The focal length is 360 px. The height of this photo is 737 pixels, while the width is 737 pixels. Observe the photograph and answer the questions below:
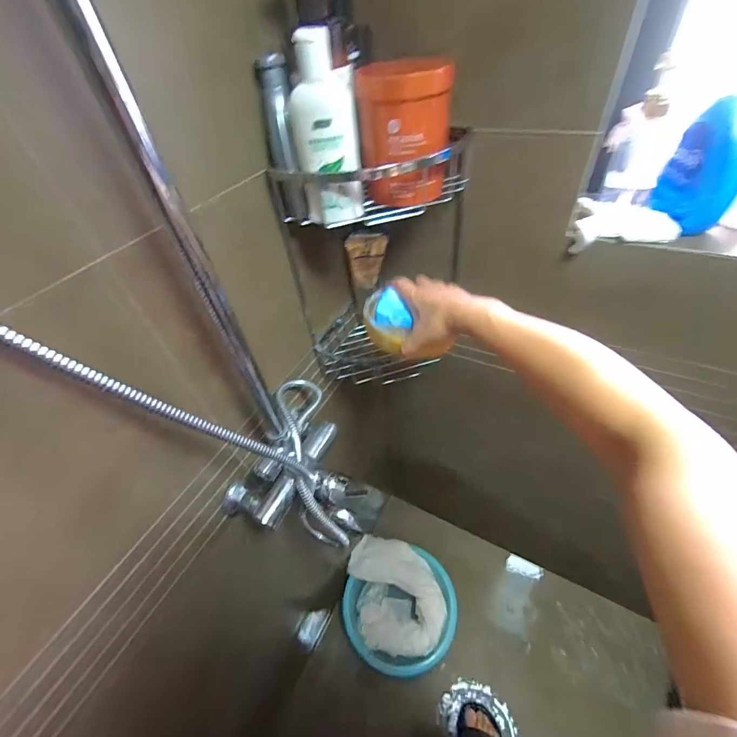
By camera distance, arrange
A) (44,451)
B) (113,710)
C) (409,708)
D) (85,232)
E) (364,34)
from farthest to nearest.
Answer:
(409,708), (113,710), (364,34), (44,451), (85,232)

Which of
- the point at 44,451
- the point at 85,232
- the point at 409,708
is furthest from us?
the point at 409,708

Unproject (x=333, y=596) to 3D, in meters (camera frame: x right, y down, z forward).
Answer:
(-0.123, 0.796, 1.266)

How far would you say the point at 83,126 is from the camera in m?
0.285

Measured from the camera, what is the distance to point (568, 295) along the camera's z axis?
56.6cm

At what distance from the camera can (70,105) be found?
0.274m

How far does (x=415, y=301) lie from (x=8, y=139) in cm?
38.2

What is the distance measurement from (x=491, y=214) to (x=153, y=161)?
45.6cm

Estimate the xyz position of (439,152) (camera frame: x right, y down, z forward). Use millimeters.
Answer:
(86, -265, 445)

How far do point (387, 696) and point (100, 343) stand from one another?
1515 mm

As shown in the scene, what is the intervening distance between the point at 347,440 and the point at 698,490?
0.961 metres

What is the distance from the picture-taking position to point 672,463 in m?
0.215

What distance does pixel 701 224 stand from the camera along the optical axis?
459 millimetres

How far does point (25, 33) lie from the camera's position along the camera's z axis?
24.4cm

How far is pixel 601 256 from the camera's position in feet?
1.728

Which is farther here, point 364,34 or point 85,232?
point 364,34

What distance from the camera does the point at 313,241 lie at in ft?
1.827

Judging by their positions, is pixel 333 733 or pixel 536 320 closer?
pixel 536 320

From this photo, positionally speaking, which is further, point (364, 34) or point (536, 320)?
point (364, 34)

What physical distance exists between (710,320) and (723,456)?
1.282 feet

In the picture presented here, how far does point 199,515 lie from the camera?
53.0 cm

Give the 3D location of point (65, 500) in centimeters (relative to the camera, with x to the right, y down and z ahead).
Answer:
(-35.5, 15.4, 42.5)

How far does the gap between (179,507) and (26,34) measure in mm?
483
